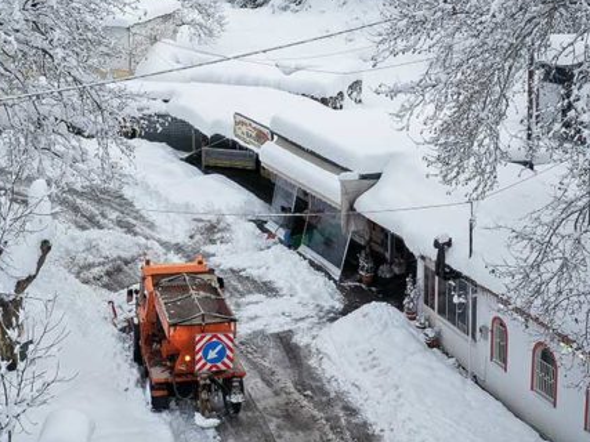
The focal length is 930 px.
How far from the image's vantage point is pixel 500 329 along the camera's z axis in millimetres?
18535

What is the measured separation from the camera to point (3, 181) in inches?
715

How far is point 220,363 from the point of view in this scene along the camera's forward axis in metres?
17.1

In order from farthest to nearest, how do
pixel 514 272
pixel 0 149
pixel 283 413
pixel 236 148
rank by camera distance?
pixel 236 148 > pixel 0 149 > pixel 283 413 > pixel 514 272

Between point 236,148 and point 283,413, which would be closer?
point 283,413

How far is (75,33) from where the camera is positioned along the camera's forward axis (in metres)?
18.3

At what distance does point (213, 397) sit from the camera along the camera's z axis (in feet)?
59.8

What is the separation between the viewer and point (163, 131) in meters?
36.4

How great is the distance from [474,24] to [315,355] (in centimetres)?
857

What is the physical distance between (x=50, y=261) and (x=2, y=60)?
302 inches

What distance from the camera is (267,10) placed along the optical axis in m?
51.4

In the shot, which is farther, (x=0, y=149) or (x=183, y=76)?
(x=183, y=76)

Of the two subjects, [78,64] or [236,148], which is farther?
[236,148]

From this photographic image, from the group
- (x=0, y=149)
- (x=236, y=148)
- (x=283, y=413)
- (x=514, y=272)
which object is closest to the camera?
(x=514, y=272)

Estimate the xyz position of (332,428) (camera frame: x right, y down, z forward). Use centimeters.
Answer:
(70, 395, 1767)

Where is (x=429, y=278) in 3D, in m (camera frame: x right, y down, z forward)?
(3.02, 1.30, 21.26)

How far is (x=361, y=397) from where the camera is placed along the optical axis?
18744mm

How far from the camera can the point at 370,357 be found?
20.2 meters

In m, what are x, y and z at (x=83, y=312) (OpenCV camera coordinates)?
(-5.11, 2.22, 22.13)

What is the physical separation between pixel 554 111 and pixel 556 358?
14.2 ft

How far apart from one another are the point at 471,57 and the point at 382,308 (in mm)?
8249

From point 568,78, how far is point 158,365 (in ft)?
33.1

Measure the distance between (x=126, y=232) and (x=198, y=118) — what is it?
6645 mm
